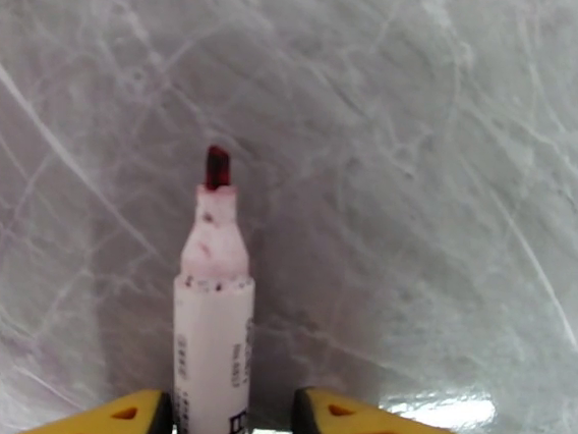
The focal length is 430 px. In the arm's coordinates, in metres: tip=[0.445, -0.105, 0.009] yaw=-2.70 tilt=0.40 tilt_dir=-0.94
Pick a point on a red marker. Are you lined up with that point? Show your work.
Red marker: pixel (213, 334)
Going straight down, the gripper lands at: (247, 405)
Gap right in the picture: about -0.006 m
Gap up in the picture: about 0.025 m
Picture right, in the arm's axes = (cos(yaw), sin(yaw)) = (cos(-2.70), sin(-2.70)) = (-0.904, -0.427)
Picture up, in the arm's axes = (-sin(yaw), cos(yaw)) = (0.427, -0.904)
Move = gap right * picture right + gap up * picture up = -0.006 * (-0.904, -0.427) + 0.025 * (0.427, -0.904) = (0.016, -0.020) m
New position = tip + move = (0.445, -0.105) + (0.016, -0.020) = (0.461, -0.125) m
Length of the move = sqrt(0.016^2 + (-0.020)^2) = 0.026 m
Lined up (within 0.02 m)? 0.026 >= 0.02, so no
